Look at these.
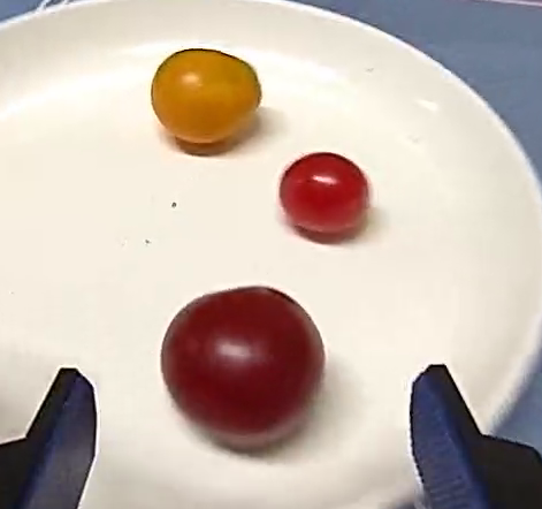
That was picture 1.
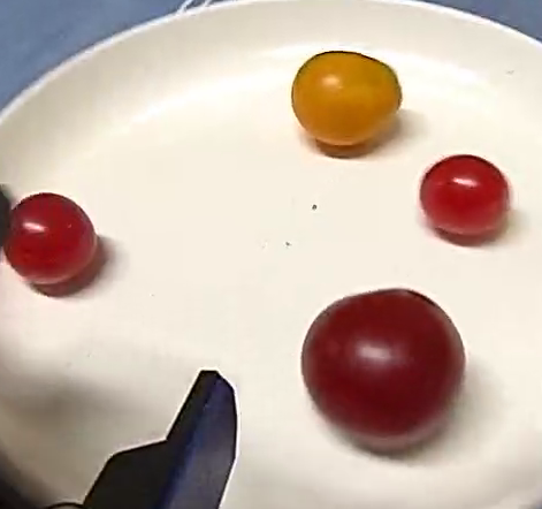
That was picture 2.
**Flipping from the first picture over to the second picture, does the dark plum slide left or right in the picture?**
right

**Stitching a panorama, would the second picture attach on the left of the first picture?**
yes

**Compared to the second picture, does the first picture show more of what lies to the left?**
no

